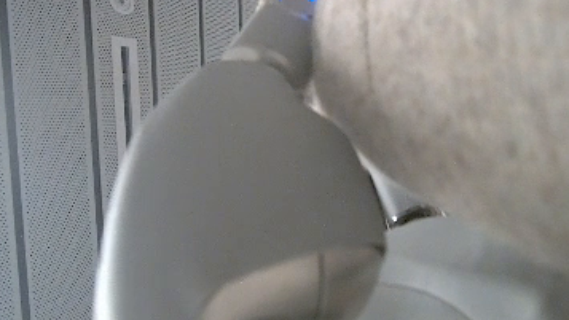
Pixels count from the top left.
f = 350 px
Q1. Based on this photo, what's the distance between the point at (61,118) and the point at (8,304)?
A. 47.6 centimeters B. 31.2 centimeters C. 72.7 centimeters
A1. A.

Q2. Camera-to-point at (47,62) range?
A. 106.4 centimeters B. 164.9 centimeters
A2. A.

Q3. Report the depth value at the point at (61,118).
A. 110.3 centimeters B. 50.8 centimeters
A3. A.

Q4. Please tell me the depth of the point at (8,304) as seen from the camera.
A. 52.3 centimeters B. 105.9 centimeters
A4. B.

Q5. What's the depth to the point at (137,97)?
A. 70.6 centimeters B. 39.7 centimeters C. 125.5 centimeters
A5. C.

